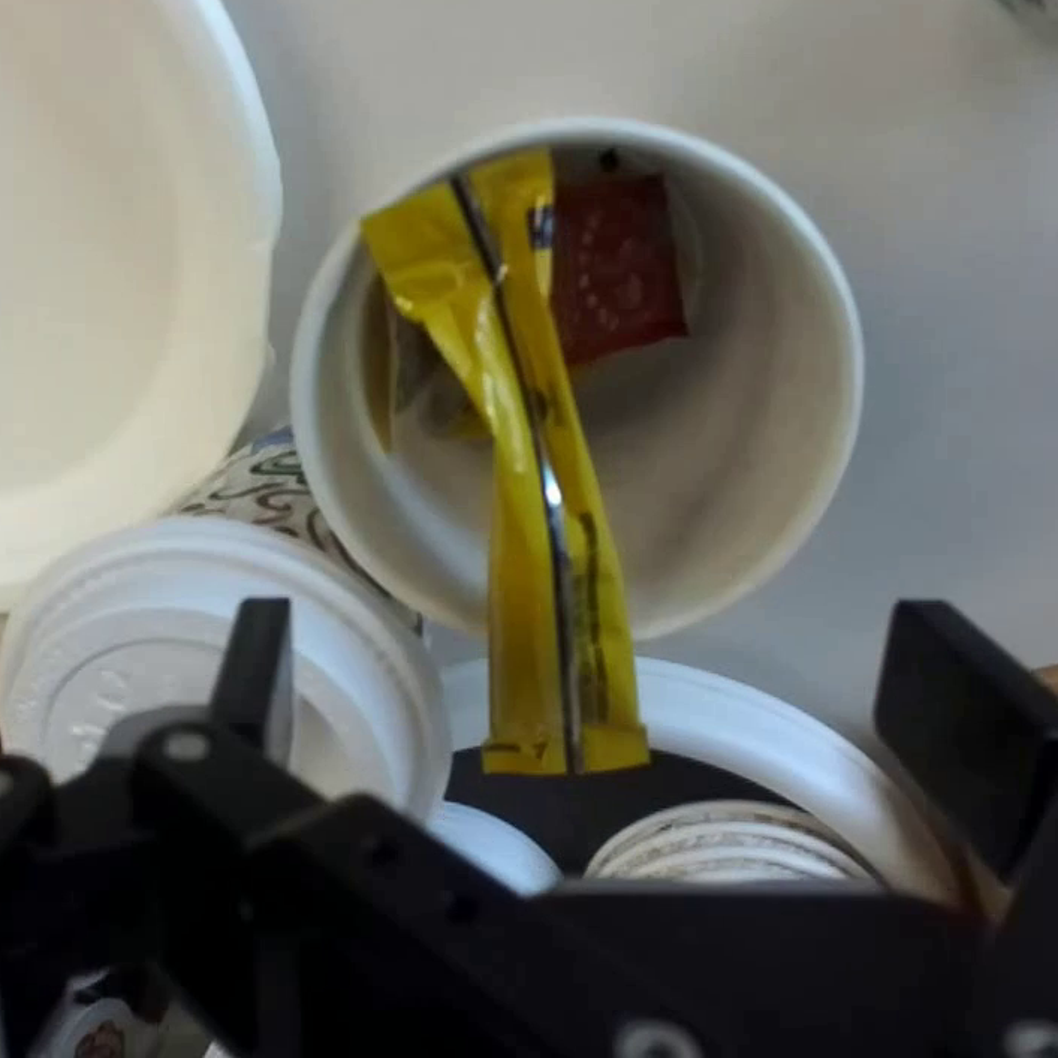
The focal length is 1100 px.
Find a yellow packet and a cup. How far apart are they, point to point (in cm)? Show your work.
Yellow packet: at (463, 240), depth ~ 16.5 cm
Cup: at (714, 409), depth ~ 22.4 cm
Difference across the image ~ 5.9 cm
Depth difference = 22.4 - 16.5 = 5.9 cm
Total distance = sqrt(difference across the image**2 + depth difference**2) = sqrt(5.9**2 + 5.9**2) = 8.3 cm
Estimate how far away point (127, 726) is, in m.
0.199
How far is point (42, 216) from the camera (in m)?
0.287
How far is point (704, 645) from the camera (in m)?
0.311
